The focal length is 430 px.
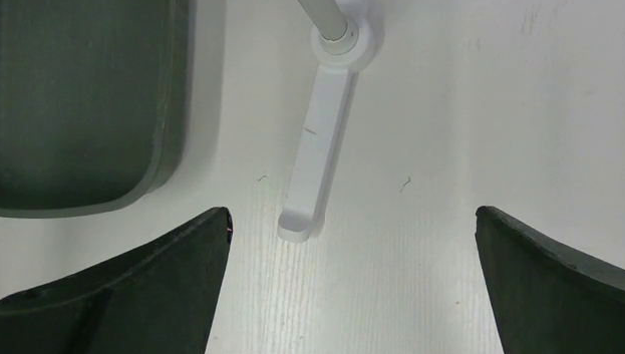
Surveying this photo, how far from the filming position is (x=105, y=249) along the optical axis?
1.517 ft

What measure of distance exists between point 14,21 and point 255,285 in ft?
1.29

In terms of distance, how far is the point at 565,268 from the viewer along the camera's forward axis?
0.281ft

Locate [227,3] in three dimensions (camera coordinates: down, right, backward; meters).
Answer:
(-0.174, -0.084, -0.439)

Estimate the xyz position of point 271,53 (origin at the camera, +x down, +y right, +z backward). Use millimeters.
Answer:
(-120, -39, -425)

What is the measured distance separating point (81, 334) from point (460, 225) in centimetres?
34.2

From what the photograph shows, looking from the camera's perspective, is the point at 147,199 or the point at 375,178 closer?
the point at 375,178

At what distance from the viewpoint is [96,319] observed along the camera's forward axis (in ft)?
0.26

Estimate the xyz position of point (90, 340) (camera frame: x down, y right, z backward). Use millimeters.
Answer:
(27, -37, -77)

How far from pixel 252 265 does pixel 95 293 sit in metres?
0.35

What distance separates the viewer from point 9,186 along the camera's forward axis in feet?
1.59

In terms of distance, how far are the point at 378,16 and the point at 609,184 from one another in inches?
9.87

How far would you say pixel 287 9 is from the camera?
422 millimetres

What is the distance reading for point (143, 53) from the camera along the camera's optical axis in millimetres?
457

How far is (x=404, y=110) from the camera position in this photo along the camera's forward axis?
1.274ft

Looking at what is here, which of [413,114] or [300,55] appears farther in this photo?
[300,55]

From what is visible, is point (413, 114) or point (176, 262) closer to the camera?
point (176, 262)

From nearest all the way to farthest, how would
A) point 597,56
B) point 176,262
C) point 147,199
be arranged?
point 176,262 → point 597,56 → point 147,199

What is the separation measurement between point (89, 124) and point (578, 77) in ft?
1.56

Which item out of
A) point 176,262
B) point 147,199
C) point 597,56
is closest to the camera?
point 176,262

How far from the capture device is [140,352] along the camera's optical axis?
0.09 meters

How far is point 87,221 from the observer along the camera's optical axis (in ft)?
1.54

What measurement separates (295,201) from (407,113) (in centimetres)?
12.9
